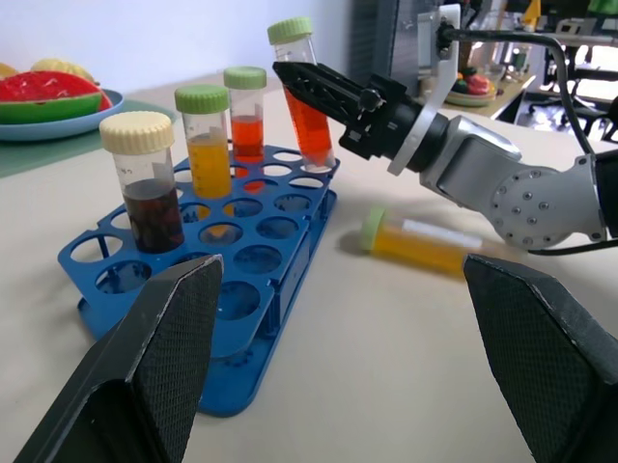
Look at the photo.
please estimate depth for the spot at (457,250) Depth: 28.1 centimeters.
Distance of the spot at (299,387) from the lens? Estimated at 20.0 centimeters.
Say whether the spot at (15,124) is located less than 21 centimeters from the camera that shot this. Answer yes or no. No
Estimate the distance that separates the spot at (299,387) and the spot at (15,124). Roughly 49.1 centimeters.
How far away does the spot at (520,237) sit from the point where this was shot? It's roughly 27.9 centimeters from the lens.
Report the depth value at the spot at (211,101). 24.9 centimeters.
